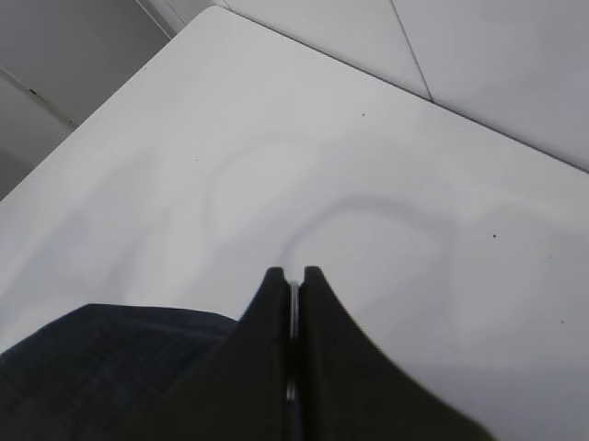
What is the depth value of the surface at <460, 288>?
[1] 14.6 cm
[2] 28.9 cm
[2]
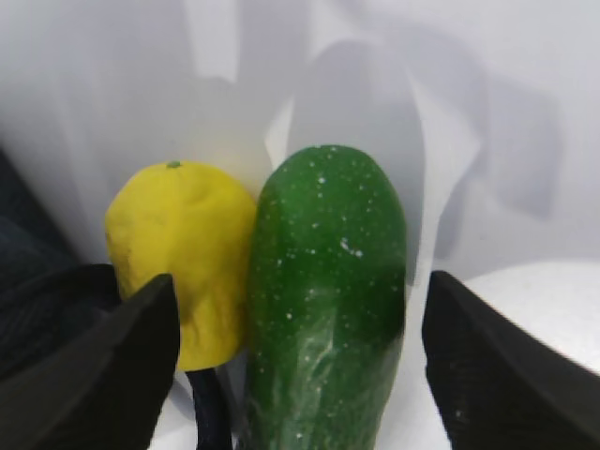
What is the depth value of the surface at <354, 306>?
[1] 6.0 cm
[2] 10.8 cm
[2]
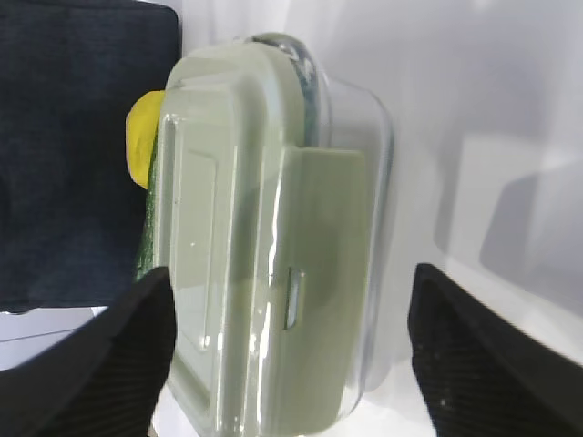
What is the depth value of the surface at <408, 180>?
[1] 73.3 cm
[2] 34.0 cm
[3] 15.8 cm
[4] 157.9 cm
[3]
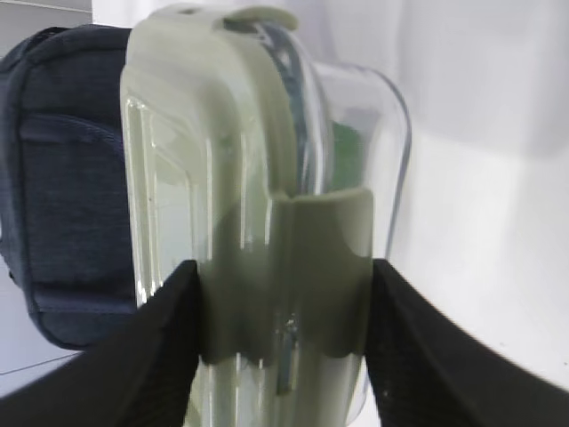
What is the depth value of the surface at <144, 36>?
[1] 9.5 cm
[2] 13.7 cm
[2]
